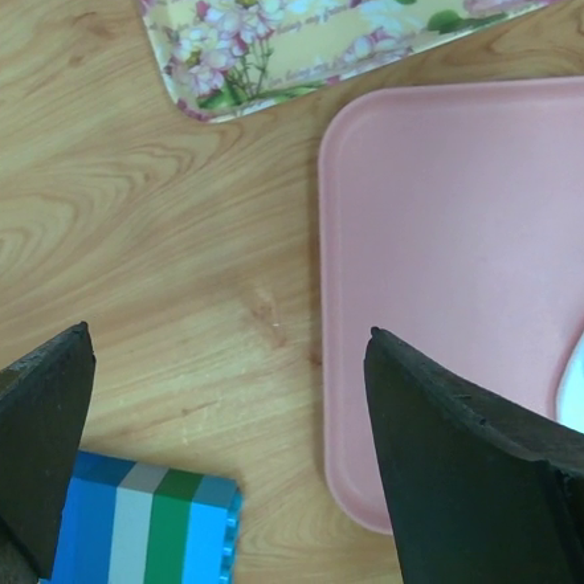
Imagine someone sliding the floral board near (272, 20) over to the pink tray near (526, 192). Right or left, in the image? right
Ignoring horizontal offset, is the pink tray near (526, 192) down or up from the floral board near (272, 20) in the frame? down
